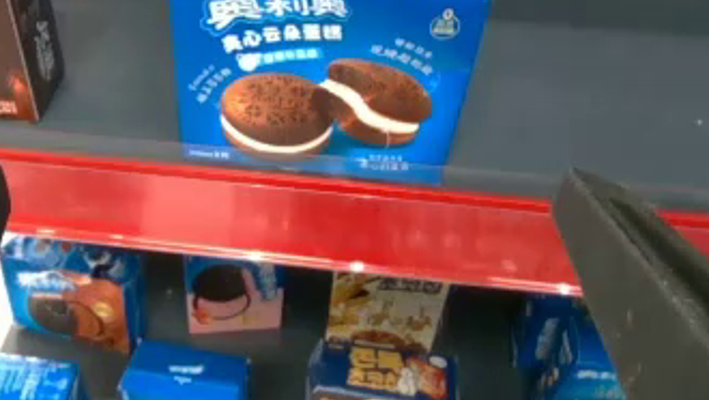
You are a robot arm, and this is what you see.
the blue cookie box located at (327, 29) depth value (cm)	26
pixel (254, 117) depth value (cm)	29
pixel (430, 130) depth value (cm)	29
pixel (465, 254) depth value (cm)	32
